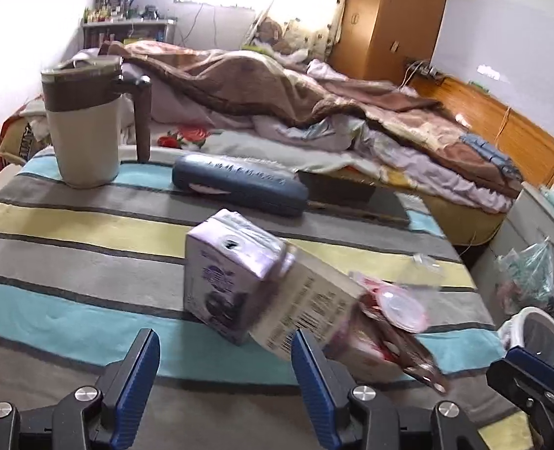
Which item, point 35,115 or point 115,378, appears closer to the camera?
point 115,378

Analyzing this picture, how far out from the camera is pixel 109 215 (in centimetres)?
25.2

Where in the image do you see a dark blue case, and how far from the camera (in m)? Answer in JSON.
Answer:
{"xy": [239, 185], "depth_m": 0.306}

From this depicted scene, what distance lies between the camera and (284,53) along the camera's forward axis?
2.325 metres

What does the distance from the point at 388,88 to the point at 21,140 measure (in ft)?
5.963

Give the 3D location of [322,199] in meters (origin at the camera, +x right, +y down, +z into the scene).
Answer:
(0.054, -0.031, 0.356)

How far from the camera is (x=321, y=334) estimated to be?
0.516ft

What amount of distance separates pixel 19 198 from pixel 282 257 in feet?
0.933

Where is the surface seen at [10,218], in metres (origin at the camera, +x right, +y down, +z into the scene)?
(-0.257, -0.015, 0.210)

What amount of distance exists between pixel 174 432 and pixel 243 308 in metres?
0.082

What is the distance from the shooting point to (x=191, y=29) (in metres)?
2.208

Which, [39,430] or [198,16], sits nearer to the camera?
[39,430]

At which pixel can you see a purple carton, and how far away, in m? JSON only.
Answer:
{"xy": [219, 278], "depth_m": 0.163}

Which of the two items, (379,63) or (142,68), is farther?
(379,63)

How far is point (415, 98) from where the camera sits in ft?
5.072

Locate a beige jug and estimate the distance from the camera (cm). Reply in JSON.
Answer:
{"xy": [86, 128], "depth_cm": 24.0}

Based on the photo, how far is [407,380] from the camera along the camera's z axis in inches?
7.72

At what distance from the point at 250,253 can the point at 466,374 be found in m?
0.225

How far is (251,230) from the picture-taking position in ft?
0.571

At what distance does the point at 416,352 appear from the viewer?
0.170 metres
